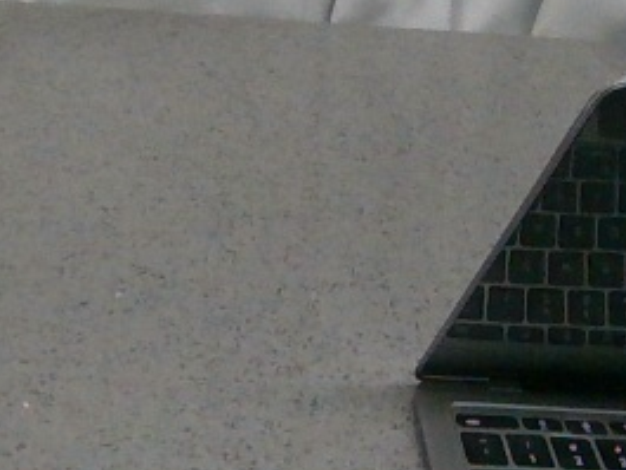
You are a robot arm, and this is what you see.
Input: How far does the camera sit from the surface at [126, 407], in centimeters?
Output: 41 centimeters.
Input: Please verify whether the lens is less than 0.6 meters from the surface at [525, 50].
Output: No.
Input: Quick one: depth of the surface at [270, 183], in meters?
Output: 0.56 meters.
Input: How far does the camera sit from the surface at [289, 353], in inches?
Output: 18 inches.
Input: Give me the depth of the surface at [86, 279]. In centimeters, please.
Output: 47 centimeters.
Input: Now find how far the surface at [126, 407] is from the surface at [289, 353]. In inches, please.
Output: 3 inches.
